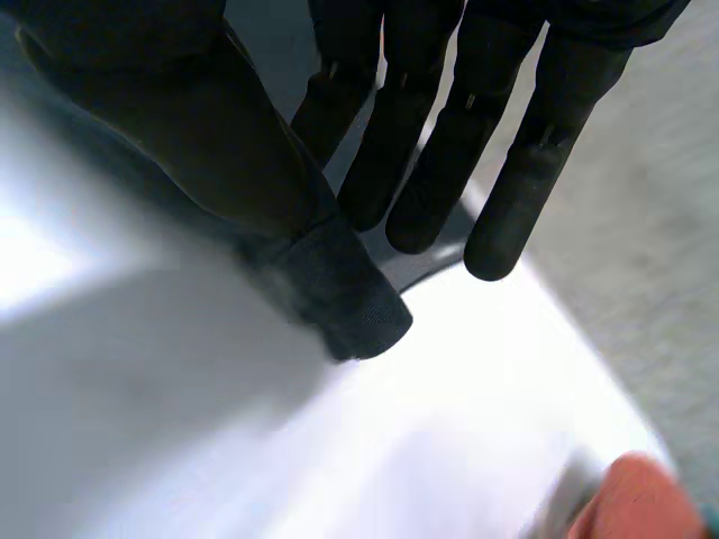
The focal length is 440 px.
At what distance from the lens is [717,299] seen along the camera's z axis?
48.6 centimetres

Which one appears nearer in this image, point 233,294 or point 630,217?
point 233,294

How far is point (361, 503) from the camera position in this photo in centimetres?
20.7

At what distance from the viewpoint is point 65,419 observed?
0.488 feet

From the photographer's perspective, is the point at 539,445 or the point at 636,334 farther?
the point at 636,334

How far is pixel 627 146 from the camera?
488 millimetres

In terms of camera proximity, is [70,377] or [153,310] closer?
[70,377]

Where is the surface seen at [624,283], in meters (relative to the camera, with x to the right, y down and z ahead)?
(0.323, 0.021, 0.529)

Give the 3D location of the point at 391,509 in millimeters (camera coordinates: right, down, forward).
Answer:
(18, 120, 216)

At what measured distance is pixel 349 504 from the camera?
0.203 meters

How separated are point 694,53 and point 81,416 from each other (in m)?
0.584

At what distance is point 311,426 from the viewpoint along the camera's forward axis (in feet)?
0.697

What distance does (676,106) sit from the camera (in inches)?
18.00

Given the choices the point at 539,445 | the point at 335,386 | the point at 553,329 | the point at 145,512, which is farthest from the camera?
the point at 553,329

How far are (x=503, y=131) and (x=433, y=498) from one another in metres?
0.450

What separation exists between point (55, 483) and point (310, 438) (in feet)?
0.336

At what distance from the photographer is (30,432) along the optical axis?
0.462ft

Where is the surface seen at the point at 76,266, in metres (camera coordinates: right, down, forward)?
(-0.113, 0.000, 0.179)

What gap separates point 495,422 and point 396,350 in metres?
0.100

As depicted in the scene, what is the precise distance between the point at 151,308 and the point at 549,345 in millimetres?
413

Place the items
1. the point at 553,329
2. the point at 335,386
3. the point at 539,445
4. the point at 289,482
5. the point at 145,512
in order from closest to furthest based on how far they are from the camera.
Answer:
the point at 145,512, the point at 289,482, the point at 335,386, the point at 539,445, the point at 553,329

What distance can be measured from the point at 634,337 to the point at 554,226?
0.167 metres

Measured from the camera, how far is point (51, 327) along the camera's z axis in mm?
162
